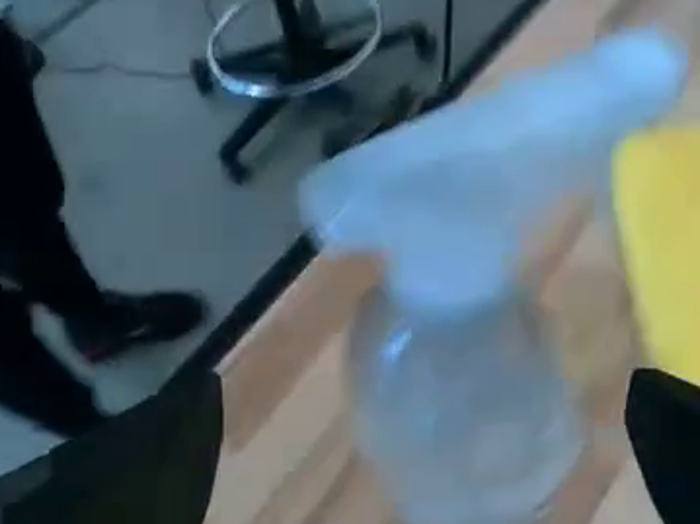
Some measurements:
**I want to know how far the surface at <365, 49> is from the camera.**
177.6 cm

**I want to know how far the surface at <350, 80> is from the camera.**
187.4 cm

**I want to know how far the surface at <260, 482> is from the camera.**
34.8 cm

